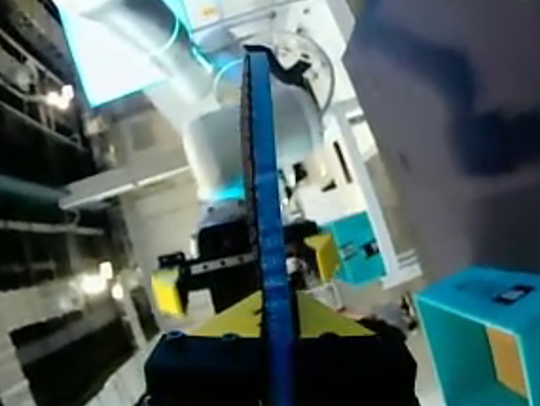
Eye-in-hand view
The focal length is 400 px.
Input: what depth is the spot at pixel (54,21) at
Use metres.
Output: 5.6 m
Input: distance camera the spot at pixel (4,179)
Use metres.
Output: 4.7 m
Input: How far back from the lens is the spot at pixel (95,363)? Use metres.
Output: 5.8 m
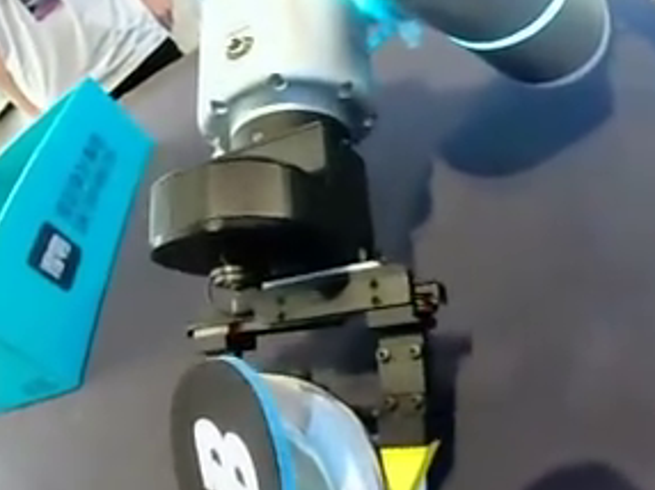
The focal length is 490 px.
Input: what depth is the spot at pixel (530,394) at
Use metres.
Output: 0.2 m
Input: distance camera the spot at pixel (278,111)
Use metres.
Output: 0.2 m
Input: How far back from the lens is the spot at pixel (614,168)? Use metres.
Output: 0.3 m
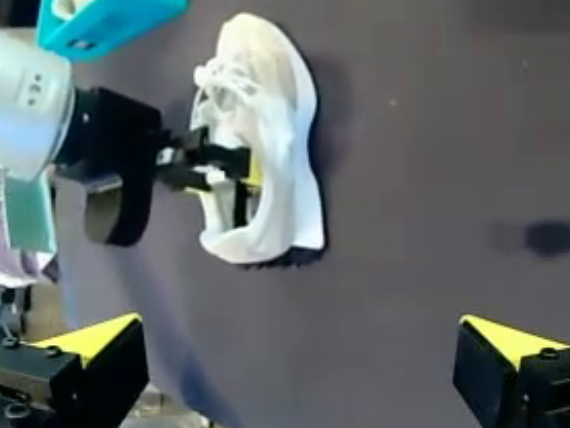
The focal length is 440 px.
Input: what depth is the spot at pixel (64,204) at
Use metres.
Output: 1.0 m
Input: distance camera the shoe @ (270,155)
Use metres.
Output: 0.4 m
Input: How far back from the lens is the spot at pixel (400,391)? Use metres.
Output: 0.4 m
